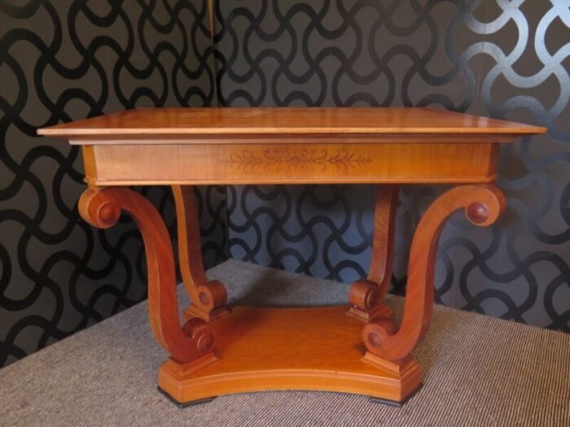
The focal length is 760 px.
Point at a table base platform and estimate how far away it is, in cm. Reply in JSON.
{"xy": [286, 357], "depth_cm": 219.0}
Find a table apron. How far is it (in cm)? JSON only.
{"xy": [291, 162], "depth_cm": 186.3}
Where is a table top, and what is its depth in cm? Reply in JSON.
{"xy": [287, 124], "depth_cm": 185.8}
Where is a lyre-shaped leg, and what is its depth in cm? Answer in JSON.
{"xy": [423, 272], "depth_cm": 200.0}
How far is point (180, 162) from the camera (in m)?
1.852
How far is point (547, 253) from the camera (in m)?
2.465
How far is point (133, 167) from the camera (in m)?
1.845
